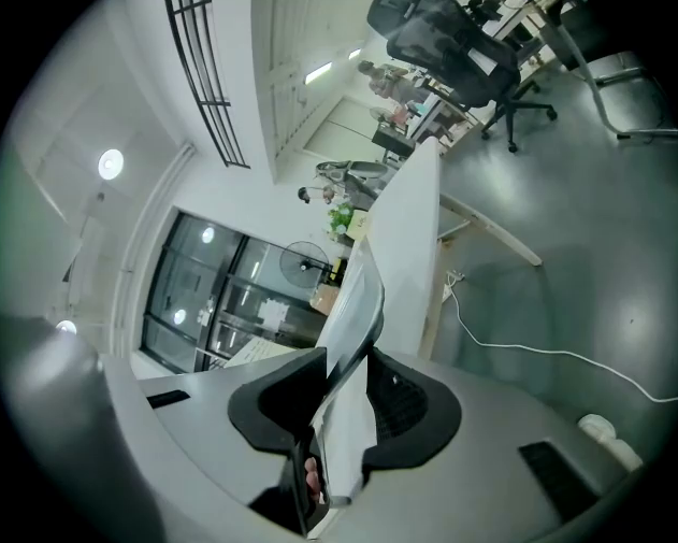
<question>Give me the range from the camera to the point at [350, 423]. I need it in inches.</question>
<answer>9.1in</answer>
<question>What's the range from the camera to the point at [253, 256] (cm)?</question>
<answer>307.6cm</answer>
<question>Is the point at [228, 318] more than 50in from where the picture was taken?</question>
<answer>Yes</answer>
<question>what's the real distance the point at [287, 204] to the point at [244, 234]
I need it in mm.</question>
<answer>1084mm</answer>
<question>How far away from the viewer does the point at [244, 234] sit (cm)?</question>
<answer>307.0cm</answer>
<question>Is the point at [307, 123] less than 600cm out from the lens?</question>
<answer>Yes</answer>
